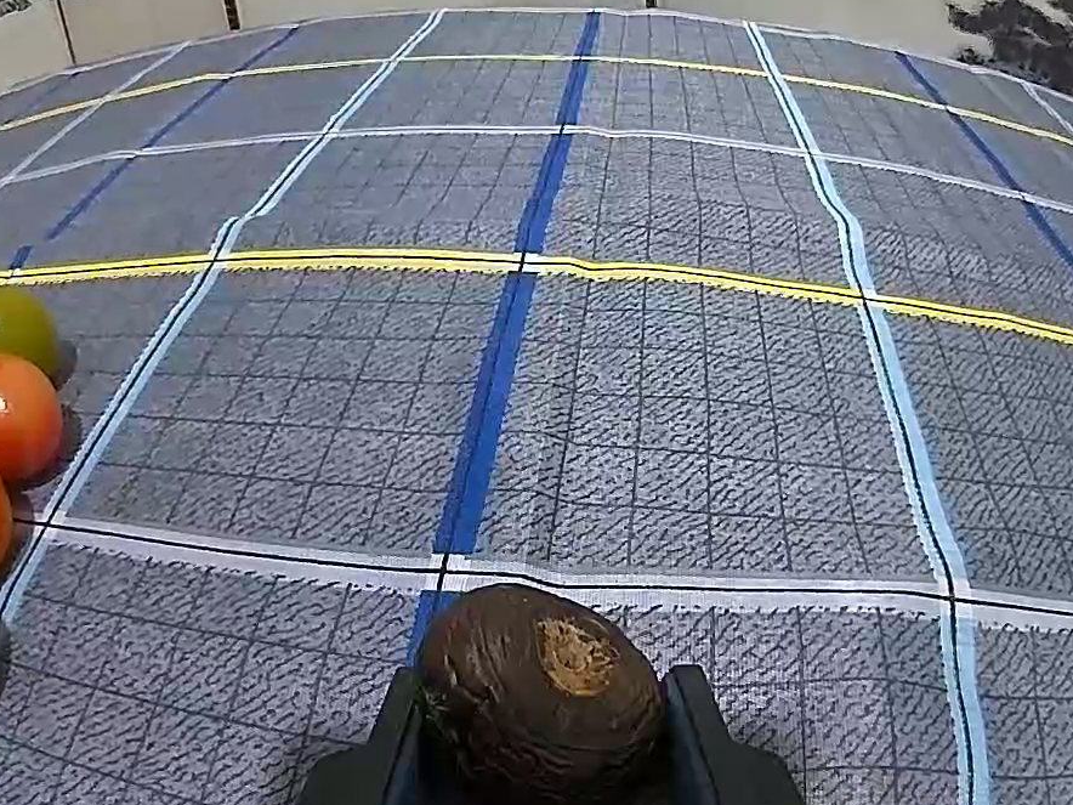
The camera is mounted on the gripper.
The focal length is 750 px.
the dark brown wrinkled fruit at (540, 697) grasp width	38 mm
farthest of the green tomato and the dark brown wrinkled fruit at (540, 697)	The green tomato
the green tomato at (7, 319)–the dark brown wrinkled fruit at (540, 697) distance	180 mm
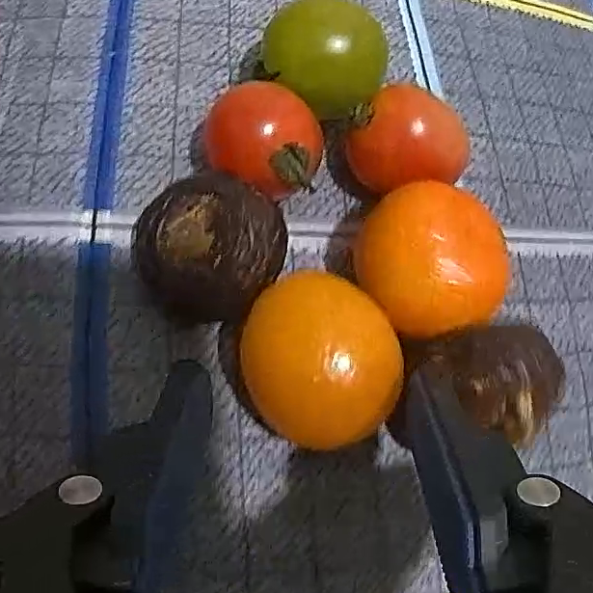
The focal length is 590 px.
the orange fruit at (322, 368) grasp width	37 mm
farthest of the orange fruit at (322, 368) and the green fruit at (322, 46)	The green fruit
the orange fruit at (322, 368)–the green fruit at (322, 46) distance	83 mm
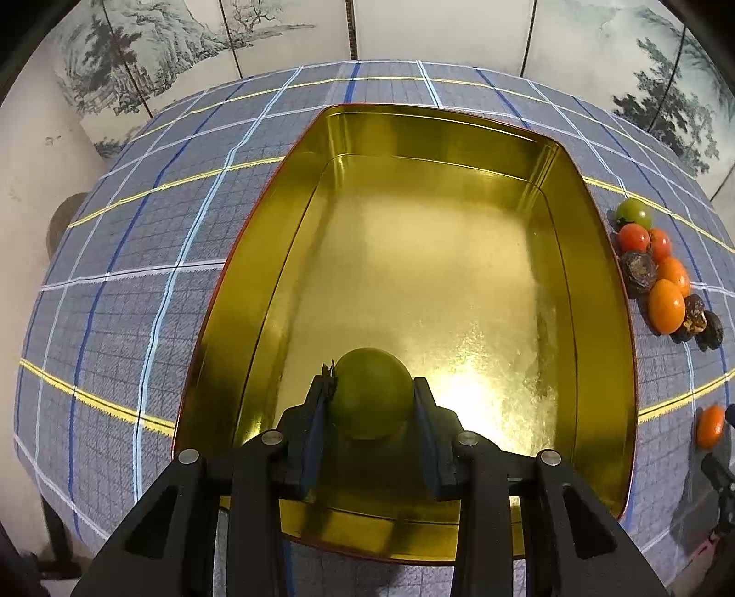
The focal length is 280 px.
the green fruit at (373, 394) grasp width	29 mm
